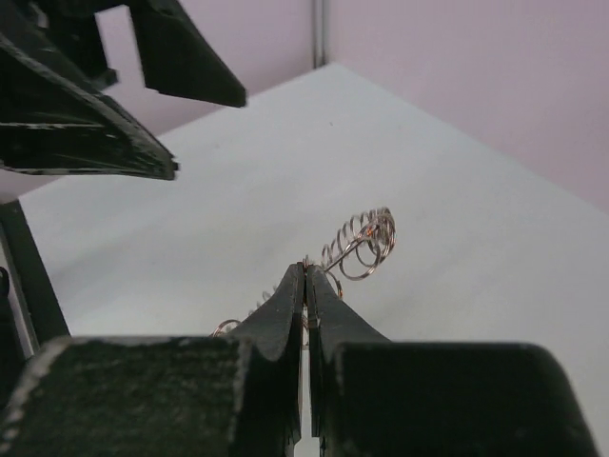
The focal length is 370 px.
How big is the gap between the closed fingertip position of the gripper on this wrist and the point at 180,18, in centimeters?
18.8

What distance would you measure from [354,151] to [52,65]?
55.1 centimetres

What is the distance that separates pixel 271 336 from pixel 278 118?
0.704 meters

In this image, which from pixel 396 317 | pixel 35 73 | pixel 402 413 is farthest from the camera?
pixel 396 317

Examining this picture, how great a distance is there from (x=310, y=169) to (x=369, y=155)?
11.1 centimetres

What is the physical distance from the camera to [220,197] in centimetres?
60.1

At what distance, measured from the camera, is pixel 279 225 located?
1.844ft

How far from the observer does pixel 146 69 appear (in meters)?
0.255

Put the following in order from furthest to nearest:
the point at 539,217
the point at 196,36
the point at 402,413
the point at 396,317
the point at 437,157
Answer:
the point at 437,157
the point at 539,217
the point at 396,317
the point at 196,36
the point at 402,413

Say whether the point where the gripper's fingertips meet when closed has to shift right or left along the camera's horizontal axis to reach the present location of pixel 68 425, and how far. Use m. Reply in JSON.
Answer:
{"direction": "left", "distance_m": 0.018}

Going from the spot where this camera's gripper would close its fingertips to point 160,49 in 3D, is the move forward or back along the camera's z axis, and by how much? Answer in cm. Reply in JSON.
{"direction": "forward", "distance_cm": 9.4}

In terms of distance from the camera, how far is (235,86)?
250 millimetres

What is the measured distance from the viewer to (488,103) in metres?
0.629

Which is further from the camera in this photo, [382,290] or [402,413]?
[382,290]

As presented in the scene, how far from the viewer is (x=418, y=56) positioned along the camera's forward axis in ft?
2.277

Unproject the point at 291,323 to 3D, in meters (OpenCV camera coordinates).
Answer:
(-0.004, 0.022, 0.088)

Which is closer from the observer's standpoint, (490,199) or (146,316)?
(146,316)

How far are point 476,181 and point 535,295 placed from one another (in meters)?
0.217

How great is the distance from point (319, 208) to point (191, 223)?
0.197 m

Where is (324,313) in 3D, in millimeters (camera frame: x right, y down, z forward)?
(4, 21, 94)

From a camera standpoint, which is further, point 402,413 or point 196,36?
point 196,36

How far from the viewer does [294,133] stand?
27.79 inches

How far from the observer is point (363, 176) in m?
0.628

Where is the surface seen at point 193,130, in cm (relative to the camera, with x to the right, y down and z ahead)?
(-22.2, -19.3, 71.6)

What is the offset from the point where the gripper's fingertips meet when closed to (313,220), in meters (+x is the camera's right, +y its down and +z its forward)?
(0.008, -0.033, 0.418)

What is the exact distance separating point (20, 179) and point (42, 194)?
0.191 ft

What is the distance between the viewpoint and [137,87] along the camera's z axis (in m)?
0.664
